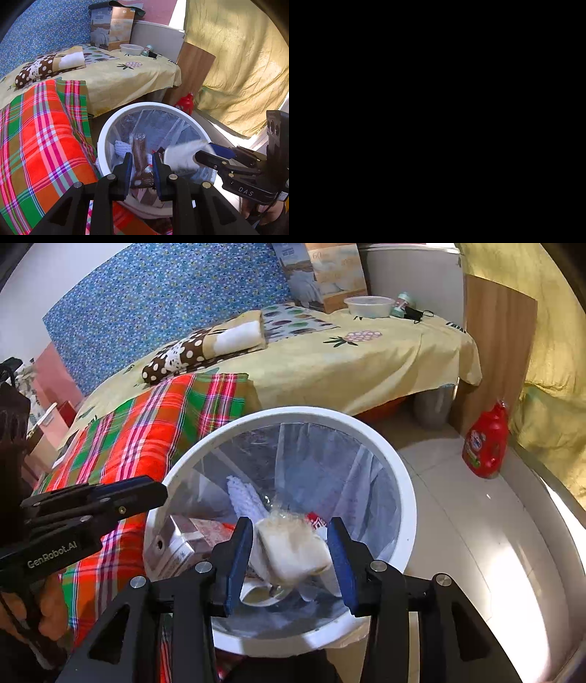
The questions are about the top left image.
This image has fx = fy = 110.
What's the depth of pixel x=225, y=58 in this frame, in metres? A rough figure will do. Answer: Maybe 0.57 m.
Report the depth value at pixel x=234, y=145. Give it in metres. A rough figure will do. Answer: Approximately 0.86 m.
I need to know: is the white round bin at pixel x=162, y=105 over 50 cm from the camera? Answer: No.
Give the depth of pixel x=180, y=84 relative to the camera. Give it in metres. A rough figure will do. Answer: 0.91 m or so.
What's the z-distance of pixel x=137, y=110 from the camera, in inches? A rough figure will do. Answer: Close to 10 in.
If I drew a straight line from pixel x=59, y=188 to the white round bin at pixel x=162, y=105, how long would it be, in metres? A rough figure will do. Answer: About 0.27 m apart.
